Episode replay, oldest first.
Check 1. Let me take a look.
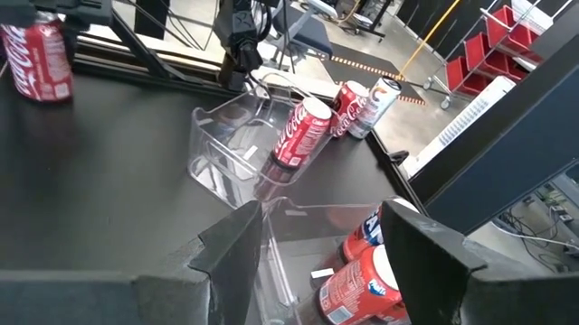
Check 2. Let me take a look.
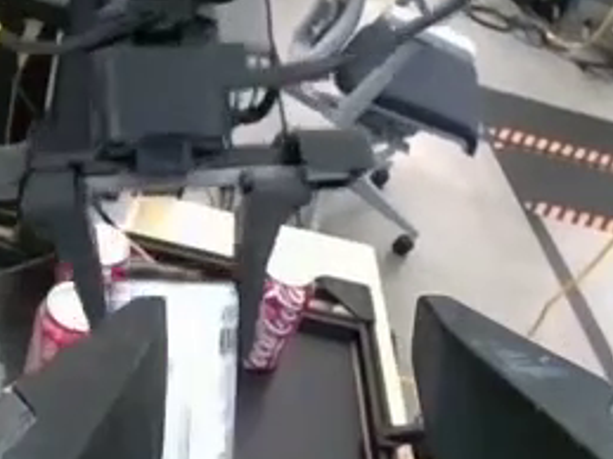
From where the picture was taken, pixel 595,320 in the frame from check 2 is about 264 cm away.
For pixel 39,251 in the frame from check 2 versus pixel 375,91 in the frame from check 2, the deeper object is pixel 375,91 in the frame from check 2.
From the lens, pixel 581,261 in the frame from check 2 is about 291 cm away.
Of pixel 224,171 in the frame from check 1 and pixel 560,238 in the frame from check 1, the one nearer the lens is pixel 224,171 in the frame from check 1.
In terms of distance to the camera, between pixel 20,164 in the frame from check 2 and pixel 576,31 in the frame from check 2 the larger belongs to pixel 576,31 in the frame from check 2.
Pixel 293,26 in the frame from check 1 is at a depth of 190 cm.
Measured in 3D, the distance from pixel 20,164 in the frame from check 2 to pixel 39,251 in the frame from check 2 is 51 cm.
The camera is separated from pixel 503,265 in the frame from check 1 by 6 cm.
